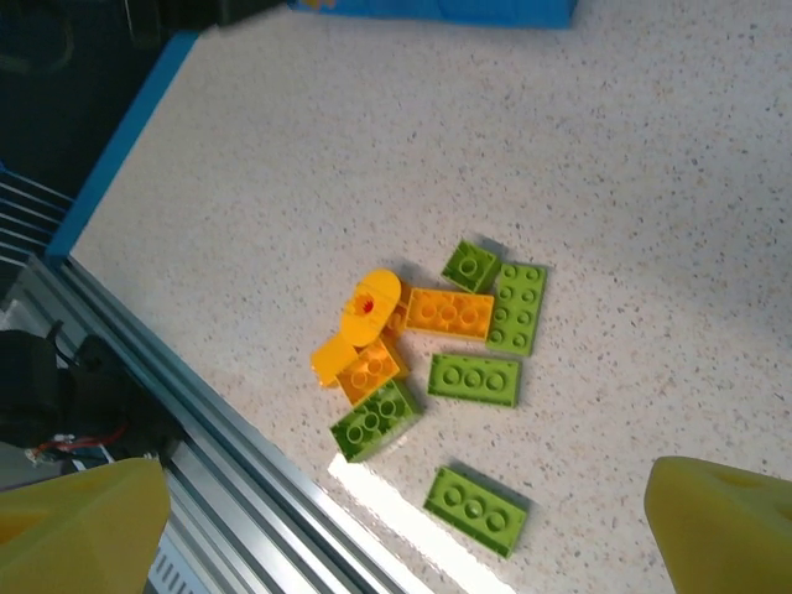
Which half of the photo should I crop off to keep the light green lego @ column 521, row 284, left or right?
Left
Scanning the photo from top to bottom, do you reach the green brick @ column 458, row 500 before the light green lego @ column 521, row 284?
No
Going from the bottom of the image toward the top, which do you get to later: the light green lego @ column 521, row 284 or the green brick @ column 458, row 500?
The light green lego
